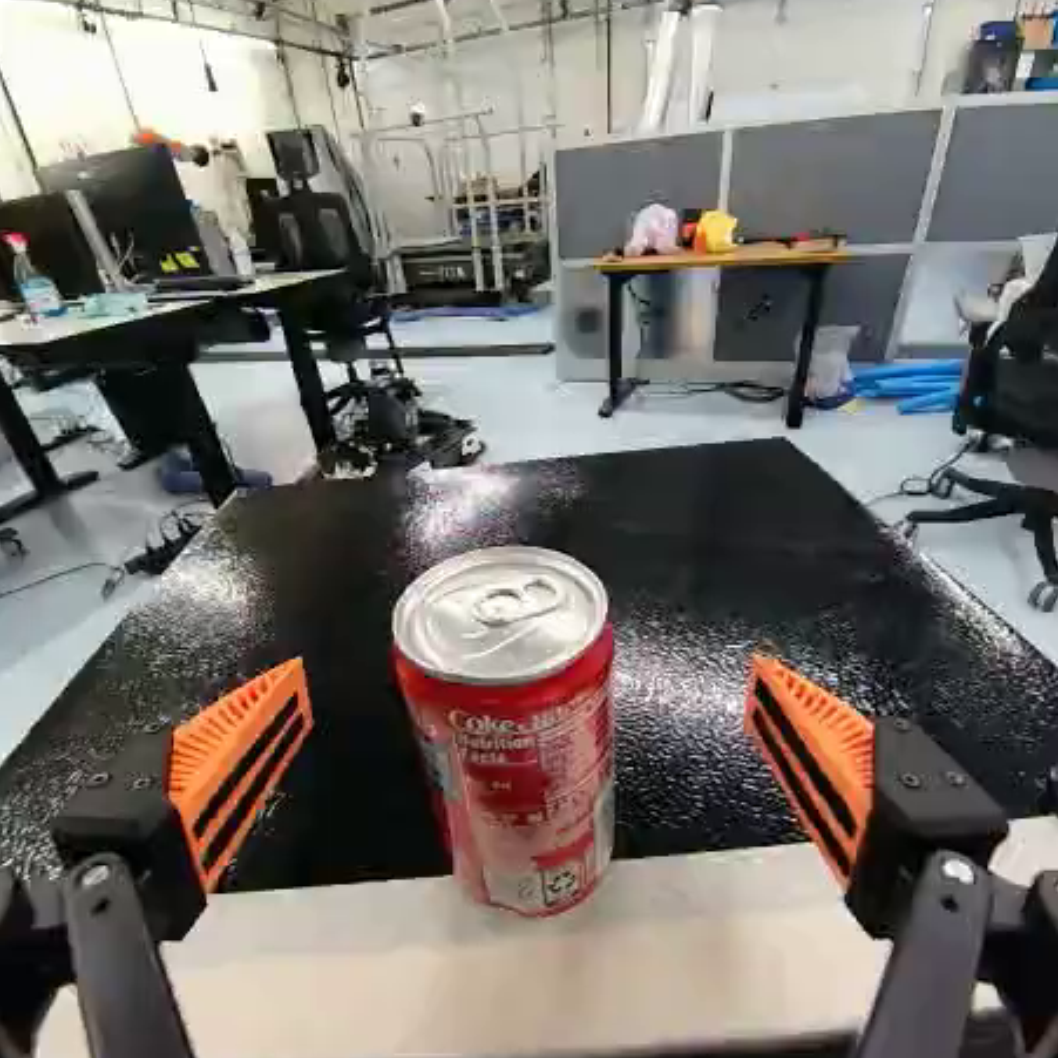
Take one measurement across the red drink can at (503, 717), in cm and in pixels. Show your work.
Physical span ≈ 11.1 cm
Edges: (503, 547), (503, 909)
Apparent span = 909 - 547 = 362 px
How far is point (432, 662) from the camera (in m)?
0.130
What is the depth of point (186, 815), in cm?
11.9
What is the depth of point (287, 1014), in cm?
15.8
